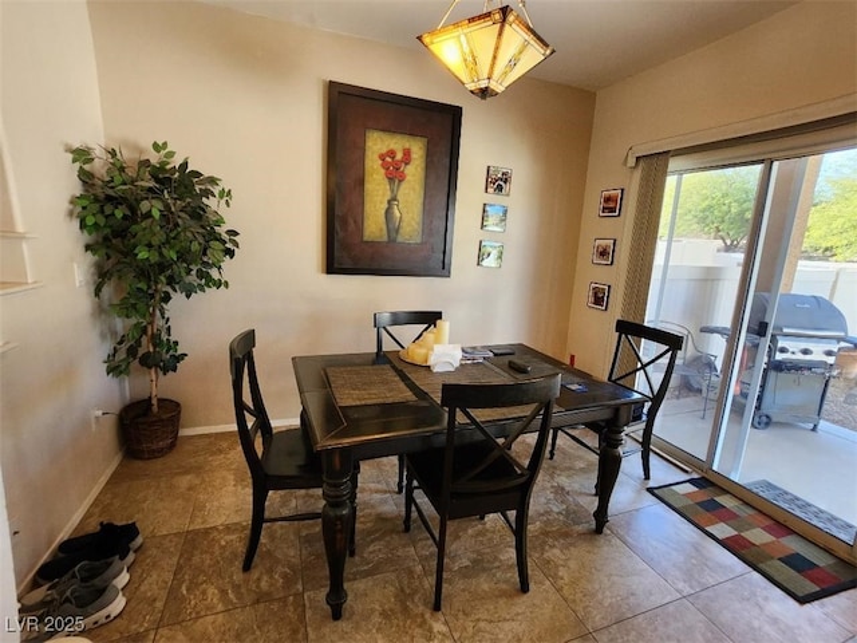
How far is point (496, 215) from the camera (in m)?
3.20
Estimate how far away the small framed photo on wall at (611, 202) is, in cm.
315.6
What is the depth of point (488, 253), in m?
3.25
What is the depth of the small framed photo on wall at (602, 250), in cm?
323.7
